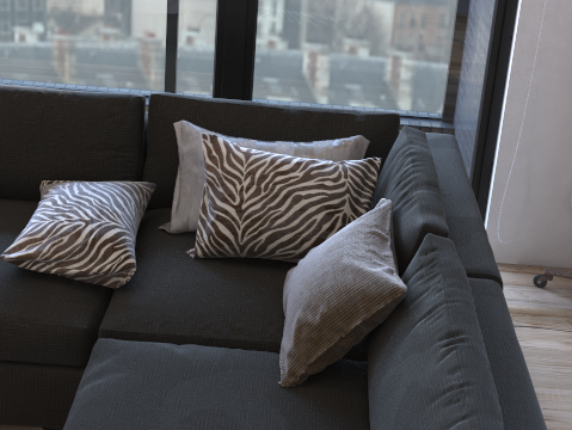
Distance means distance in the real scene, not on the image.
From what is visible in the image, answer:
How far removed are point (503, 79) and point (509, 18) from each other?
22 centimetres

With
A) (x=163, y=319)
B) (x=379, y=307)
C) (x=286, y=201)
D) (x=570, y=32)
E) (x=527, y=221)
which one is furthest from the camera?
(x=527, y=221)

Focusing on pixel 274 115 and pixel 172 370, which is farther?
pixel 274 115

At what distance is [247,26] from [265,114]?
1.79ft

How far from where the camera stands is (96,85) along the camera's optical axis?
12.4 ft

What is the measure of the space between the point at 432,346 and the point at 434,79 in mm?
1770

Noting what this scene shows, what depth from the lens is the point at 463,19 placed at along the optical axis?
3.62m

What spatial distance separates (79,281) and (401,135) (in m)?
1.01

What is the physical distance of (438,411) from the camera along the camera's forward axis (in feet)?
6.39

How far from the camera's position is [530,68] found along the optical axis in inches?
142

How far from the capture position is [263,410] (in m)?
2.36

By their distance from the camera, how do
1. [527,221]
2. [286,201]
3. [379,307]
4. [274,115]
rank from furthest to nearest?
[527,221] → [274,115] → [286,201] → [379,307]

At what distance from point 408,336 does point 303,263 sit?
486 mm

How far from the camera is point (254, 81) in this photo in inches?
147

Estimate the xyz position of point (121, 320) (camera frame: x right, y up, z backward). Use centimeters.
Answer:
(-42, -26, -270)

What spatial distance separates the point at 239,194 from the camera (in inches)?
115

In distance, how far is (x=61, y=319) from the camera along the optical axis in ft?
8.84

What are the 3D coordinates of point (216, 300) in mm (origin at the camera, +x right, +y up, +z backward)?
(-180, -220, -2774)

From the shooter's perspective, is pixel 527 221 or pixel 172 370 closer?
pixel 172 370

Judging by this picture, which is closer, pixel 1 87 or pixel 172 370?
pixel 172 370

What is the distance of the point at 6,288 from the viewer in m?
2.76

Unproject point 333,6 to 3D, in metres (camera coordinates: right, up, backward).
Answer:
(0.17, 0.72, -3.62)

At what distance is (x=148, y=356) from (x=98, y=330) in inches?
11.2
